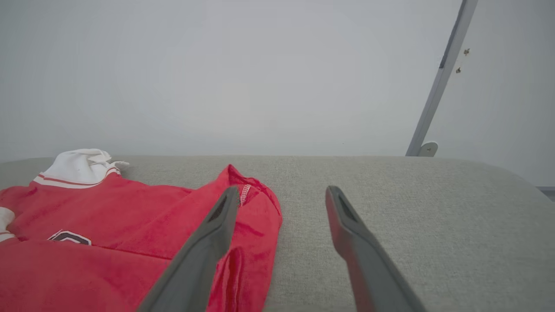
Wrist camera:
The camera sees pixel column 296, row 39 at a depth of 401 mm.
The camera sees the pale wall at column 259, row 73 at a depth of 445 mm.
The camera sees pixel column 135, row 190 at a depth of 293 mm.
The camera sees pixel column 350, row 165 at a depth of 350 mm.
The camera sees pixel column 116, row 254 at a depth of 210 mm.
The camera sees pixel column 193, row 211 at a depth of 249 mm.
